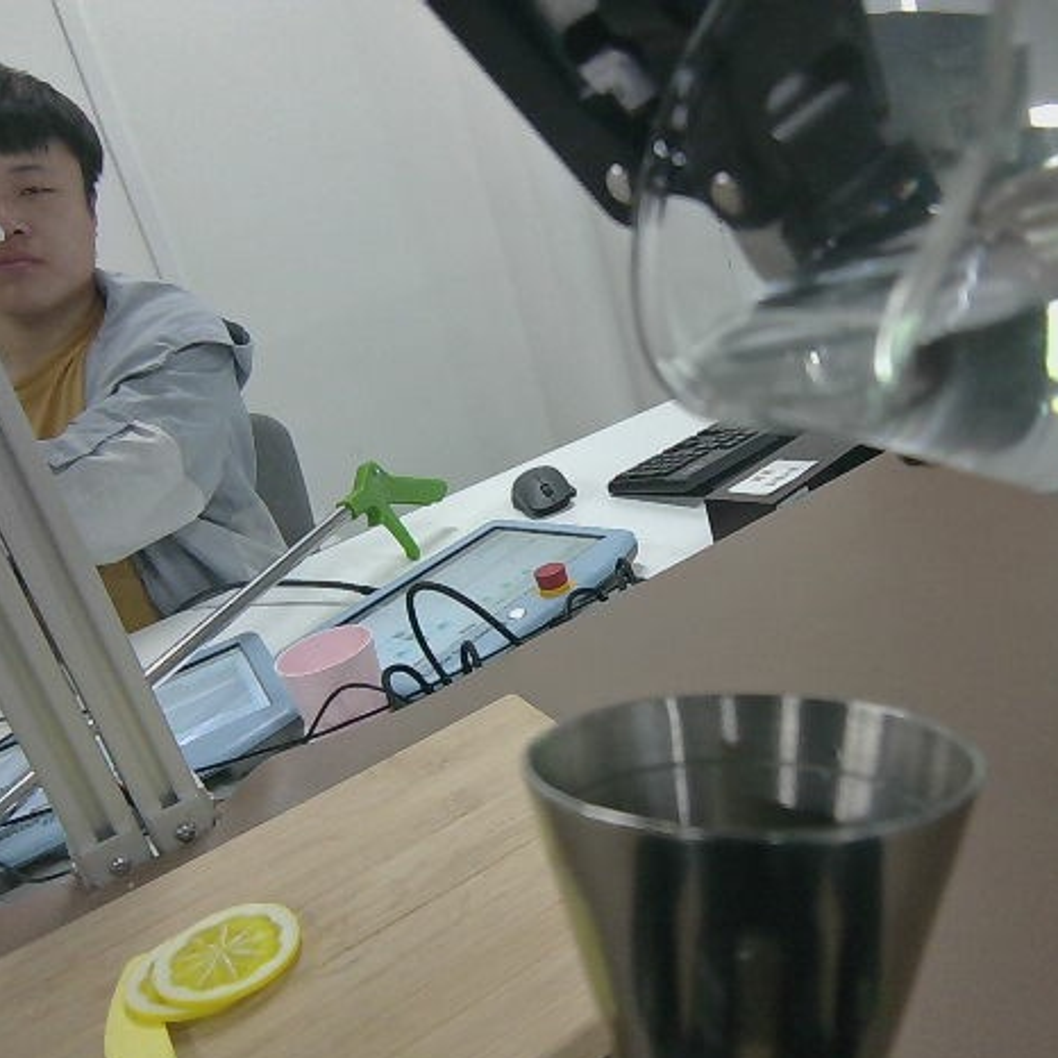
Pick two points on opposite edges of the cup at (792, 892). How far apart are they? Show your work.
Real size ≈ 3.6 cm
Opposite edges: (561, 892), (941, 892)
Size in pixels = 941 - 561 = 380 px
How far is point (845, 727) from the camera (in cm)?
12.3
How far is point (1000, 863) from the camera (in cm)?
40.8
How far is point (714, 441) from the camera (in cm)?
125.0
